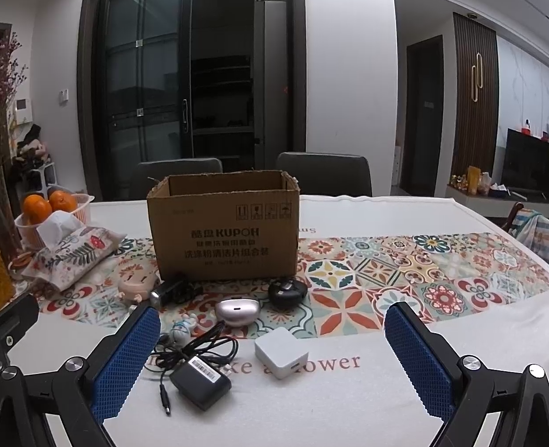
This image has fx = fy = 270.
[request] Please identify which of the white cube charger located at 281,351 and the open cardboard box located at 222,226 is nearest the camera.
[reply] the white cube charger
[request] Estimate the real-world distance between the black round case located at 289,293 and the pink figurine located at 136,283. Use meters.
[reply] 0.231 meters
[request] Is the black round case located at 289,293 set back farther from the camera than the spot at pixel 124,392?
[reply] yes
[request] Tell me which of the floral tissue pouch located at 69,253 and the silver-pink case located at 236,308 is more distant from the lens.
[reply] the floral tissue pouch
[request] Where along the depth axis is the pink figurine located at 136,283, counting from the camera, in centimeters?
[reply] 37.0 centimeters
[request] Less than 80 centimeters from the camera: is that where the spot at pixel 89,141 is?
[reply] no
